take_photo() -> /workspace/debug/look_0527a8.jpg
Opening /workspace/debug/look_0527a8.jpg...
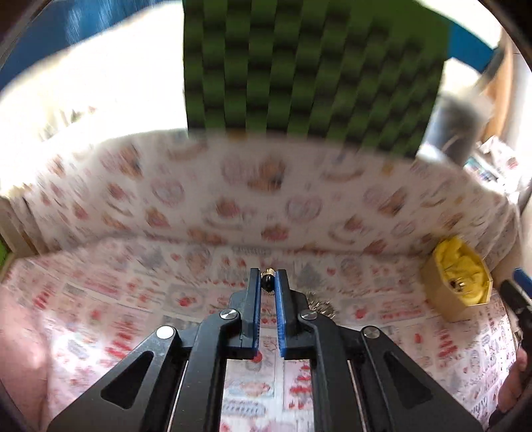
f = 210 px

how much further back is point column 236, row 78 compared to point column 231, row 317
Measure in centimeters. ~2.3 centimeters
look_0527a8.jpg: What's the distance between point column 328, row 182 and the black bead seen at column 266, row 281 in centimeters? ~10.3 centimeters
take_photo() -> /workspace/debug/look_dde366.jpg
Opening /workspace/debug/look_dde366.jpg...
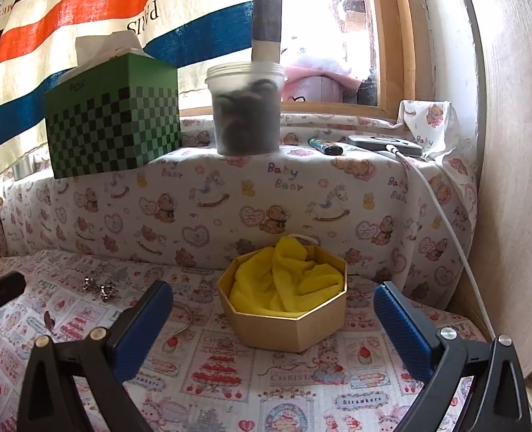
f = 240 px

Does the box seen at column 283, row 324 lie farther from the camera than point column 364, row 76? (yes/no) no
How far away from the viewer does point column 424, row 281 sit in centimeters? ~28.0 centimeters
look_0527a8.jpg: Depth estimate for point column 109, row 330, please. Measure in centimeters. ~13.6 centimeters
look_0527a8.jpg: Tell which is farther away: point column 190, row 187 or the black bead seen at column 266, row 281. point column 190, row 187
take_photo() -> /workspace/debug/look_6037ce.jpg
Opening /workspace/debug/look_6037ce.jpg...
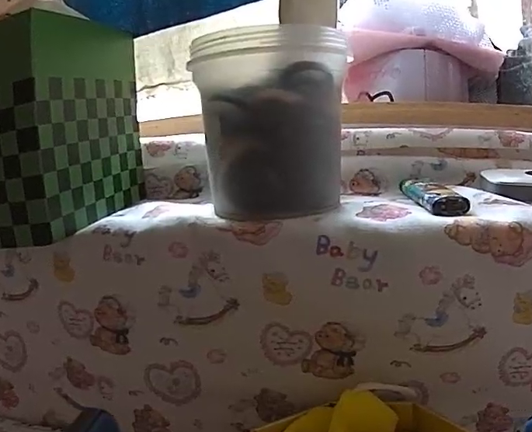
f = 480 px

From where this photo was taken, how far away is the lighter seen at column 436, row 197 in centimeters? ~24.5 centimeters
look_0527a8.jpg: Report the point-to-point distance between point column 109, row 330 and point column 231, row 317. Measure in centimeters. ~17.0 centimeters
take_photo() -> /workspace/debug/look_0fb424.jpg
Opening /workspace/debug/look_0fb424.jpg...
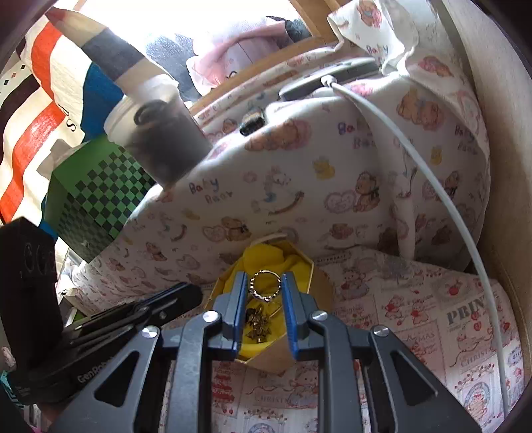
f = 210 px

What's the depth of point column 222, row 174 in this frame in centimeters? ~15.7 centimeters
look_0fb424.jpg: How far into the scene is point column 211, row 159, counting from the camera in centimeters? ~16.6 centimeters
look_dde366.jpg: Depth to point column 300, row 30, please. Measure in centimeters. ~35.3 centimeters
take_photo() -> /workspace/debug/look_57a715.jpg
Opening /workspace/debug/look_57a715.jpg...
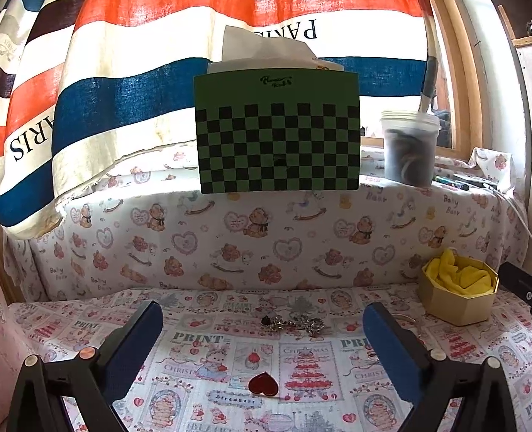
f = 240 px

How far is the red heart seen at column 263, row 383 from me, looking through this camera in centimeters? ~15.6 centimeters
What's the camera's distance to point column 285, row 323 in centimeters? ~24.1 centimeters
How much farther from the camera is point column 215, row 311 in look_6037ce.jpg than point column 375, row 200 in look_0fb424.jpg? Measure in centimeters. 9.7 centimeters
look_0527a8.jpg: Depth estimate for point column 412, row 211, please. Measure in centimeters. ~18.7 centimeters
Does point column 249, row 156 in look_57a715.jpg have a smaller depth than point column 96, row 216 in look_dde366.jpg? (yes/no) yes
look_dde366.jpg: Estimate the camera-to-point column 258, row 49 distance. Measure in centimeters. ~21.5 centimeters
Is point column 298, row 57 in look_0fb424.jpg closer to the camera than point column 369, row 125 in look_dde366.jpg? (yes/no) yes
